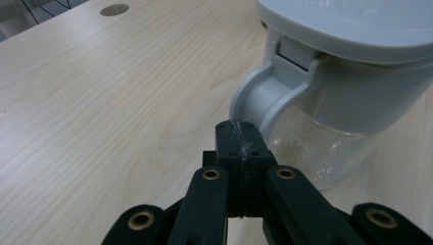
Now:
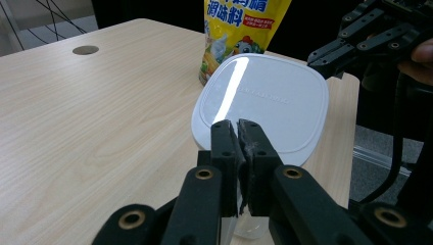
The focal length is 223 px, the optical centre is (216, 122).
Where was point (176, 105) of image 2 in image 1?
[247, 61]
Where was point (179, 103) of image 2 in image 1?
[250, 58]
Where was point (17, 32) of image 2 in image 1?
[32, 10]
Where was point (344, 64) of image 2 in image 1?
moved
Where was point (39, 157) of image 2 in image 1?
[102, 145]
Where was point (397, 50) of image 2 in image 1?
out of view
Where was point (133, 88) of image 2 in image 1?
[186, 46]
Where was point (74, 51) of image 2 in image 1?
[101, 13]
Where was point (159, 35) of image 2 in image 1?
out of view
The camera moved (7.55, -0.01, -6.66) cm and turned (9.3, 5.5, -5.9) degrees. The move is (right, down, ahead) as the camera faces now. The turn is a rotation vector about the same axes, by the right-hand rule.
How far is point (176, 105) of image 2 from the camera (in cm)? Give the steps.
Same point in image 1: (247, 61)
Lens distortion: small
Corrected for the turn = (247, 61) rotated by (-9.3, -5.5, 5.9) degrees = (229, 101)
Disparity in x = 229 − 176 = 53 px
Pixels from centre = 229 − 216 = 13 px
Depth = (focal length × move right − pixels from centre × move ahead) ÷ disparity = (223 × 7.55 − 13 × (-6.66)) ÷ 53 = (1683.65 − (-86.58)) ÷ 53 = 1770.23 ÷ 53 = 33.4 cm
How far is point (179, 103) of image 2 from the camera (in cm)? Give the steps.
Same point in image 1: (250, 58)
Lens distortion: small
Corrected for the turn = (250, 58) rotated by (-9.3, -5.5, 5.9) degrees = (232, 99)
Disparity in x = 232 − 179 = 53 px
Pixels from centre = 232 − 216 = 16 px
Depth = (focal length × move right − pixels from centre × move ahead) ÷ disparity = (223 × 7.55 − 16 × (-6.66)) ÷ 53 = (1683.65 − (-106.56)) ÷ 53 = 1790.21 ÷ 53 = 33.8 cm
